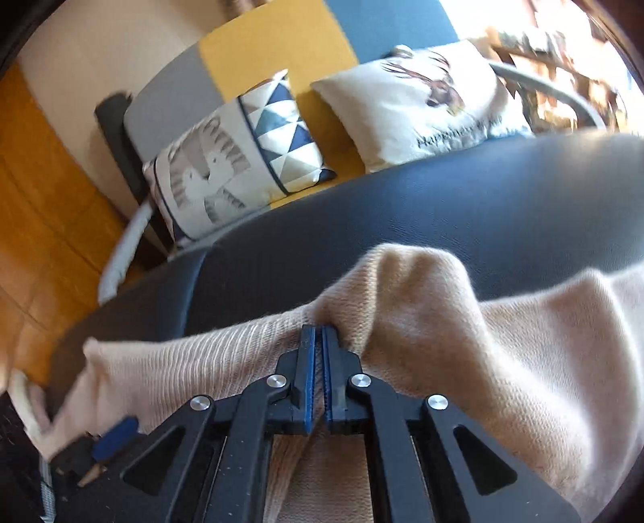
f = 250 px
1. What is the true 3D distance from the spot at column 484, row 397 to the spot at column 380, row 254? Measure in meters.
Roughly 0.089 meters.
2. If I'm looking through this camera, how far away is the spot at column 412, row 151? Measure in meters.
Roughly 0.461 meters.
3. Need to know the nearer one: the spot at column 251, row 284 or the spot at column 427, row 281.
The spot at column 427, row 281.
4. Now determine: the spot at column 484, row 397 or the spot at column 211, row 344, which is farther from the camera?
The spot at column 211, row 344.
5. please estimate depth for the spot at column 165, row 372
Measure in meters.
Roughly 0.126 meters.
